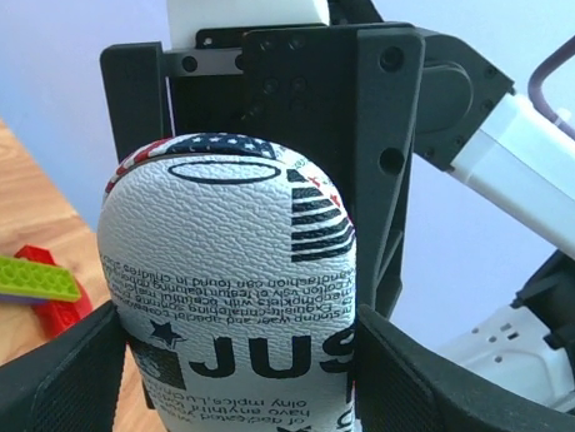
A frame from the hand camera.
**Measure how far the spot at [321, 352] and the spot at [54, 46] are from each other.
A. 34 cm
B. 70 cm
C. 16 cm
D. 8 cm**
B

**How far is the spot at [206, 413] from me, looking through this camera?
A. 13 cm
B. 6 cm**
A

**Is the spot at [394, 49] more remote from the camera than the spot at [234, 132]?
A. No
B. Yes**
A

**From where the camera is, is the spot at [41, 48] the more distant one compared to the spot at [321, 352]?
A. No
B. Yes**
B

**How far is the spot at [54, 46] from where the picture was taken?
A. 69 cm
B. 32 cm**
A

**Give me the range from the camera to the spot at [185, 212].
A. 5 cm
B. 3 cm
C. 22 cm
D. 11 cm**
D

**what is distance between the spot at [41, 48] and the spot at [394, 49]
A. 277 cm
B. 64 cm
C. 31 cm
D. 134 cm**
B

